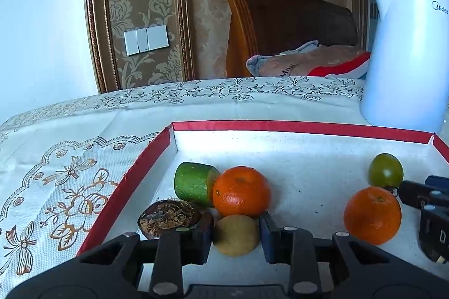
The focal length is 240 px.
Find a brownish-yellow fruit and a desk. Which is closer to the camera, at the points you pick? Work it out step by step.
Brownish-yellow fruit: at (236, 235), depth ≈ 13.4 cm
Desk: at (62, 156), depth ≈ 27.5 cm
Comparison: 13.4 < 27.5
Answer: brownish-yellow fruit
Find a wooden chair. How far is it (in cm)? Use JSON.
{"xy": [286, 22], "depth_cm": 118.6}
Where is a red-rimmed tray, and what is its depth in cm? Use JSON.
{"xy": [302, 127], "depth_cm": 24.0}
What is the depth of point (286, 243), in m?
0.103
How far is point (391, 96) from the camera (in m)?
0.277
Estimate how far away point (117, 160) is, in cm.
25.8
